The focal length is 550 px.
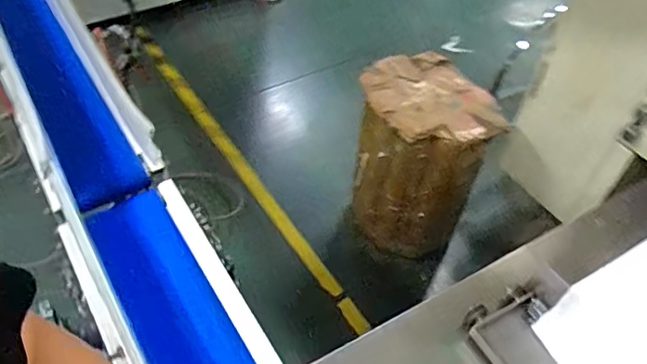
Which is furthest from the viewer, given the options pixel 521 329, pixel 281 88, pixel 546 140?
pixel 281 88

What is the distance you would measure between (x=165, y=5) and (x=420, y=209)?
1709 millimetres

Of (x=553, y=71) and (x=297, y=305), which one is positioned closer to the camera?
(x=553, y=71)

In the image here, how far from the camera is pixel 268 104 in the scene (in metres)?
2.281

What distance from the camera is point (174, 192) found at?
2.599 ft

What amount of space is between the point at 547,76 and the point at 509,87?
0.182 metres

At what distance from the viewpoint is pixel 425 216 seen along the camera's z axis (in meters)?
1.593

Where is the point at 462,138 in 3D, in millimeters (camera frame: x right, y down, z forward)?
(335, -104, 1317)

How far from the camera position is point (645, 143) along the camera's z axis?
1195 millimetres

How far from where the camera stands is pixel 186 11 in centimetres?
263.2

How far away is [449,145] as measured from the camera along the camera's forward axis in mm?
1333

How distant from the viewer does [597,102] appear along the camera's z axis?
138.6 cm

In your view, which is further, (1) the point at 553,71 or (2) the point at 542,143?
(2) the point at 542,143

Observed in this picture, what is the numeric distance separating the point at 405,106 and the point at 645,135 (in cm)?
53.3

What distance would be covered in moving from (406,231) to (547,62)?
0.608m

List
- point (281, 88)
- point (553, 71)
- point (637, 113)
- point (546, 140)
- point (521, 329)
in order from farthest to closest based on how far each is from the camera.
point (281, 88), point (546, 140), point (553, 71), point (637, 113), point (521, 329)

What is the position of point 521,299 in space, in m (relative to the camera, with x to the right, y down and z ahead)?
(0.262, 0.156, 0.724)

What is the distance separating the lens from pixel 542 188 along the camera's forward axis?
1691mm

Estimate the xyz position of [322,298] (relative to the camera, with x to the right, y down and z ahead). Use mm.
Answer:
(-4, 348, 1629)

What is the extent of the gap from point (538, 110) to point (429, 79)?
338 millimetres

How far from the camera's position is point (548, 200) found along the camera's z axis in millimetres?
1695

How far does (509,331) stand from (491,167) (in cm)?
108.1

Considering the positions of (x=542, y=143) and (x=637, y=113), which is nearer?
(x=637, y=113)
